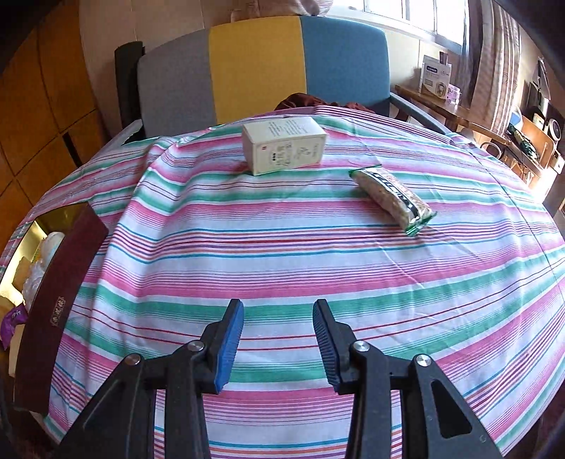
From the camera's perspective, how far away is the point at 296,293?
16.3 cm

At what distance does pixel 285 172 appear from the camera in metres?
0.266

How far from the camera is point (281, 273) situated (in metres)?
0.174

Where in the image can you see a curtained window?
[494, 53]

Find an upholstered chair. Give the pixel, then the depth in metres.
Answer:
(261, 67), 0.631 metres

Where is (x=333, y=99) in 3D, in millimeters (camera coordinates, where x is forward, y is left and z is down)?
(711, -225, -593)

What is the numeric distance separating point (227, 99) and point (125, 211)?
75.4 cm

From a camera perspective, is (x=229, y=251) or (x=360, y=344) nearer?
(x=360, y=344)

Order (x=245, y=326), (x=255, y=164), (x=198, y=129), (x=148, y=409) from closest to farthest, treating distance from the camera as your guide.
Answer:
(x=148, y=409)
(x=245, y=326)
(x=255, y=164)
(x=198, y=129)

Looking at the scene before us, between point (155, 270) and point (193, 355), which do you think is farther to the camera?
point (155, 270)

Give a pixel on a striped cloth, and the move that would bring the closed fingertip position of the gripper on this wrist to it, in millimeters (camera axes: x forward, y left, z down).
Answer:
(283, 247), offset (62, -4, -35)

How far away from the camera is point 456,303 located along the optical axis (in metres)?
0.141

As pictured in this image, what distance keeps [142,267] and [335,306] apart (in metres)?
0.189

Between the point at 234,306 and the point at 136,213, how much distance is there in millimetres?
198

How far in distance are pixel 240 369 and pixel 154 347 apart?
71 mm

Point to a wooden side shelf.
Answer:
(441,102)

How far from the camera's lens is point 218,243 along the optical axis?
19.6 centimetres

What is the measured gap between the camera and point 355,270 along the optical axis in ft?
0.567

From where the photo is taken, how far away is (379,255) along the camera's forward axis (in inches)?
7.12

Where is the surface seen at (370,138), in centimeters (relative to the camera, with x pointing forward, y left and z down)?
(33.3, -17.0, -19.5)

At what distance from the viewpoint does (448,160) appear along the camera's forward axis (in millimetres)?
302
